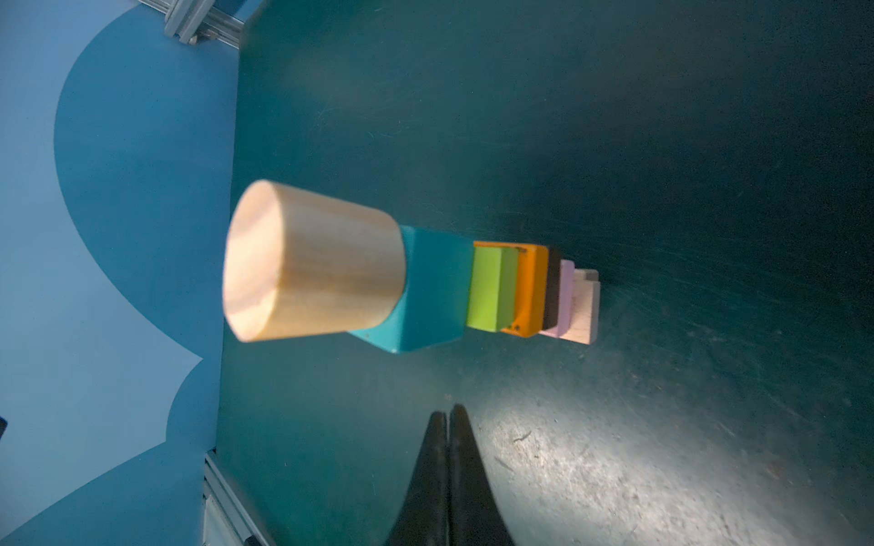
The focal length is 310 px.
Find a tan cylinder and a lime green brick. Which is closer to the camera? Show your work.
Tan cylinder: pixel (314, 253), depth ≈ 5.9 cm
Lime green brick: pixel (490, 304), depth ≈ 9.4 cm
Comparison: 5.9 < 9.4
Closer to the camera: tan cylinder
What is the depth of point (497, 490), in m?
0.199
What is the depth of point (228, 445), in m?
0.501
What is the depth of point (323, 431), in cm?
32.8
